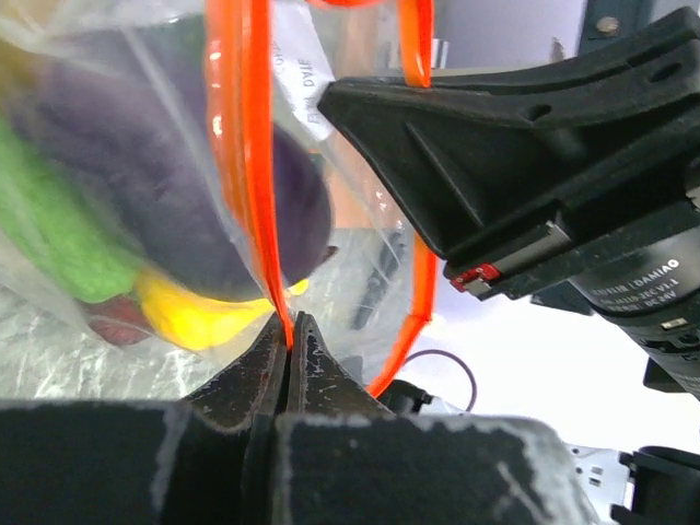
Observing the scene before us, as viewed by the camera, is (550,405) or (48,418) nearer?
(48,418)

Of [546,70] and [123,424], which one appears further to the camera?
[546,70]

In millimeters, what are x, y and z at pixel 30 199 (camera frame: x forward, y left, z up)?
(225, 161, 32)

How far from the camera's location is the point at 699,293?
0.162m

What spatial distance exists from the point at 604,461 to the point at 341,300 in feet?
1.088

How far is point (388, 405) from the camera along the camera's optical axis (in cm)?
54.6

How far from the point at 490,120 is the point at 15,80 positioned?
21.4 centimetres

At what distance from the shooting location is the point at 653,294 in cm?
16.6

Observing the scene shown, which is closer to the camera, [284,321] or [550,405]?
[284,321]

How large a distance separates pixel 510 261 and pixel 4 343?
0.938 feet

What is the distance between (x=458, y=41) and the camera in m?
0.791

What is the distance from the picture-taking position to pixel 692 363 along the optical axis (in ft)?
0.598

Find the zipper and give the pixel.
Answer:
[241,164]

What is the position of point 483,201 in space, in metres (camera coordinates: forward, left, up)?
(0.178, -0.049, 0.022)

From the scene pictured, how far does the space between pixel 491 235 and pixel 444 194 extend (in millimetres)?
25

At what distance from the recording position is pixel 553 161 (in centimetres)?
16.0

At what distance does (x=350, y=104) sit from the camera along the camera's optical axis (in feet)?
0.591

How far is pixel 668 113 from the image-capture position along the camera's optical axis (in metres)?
0.133
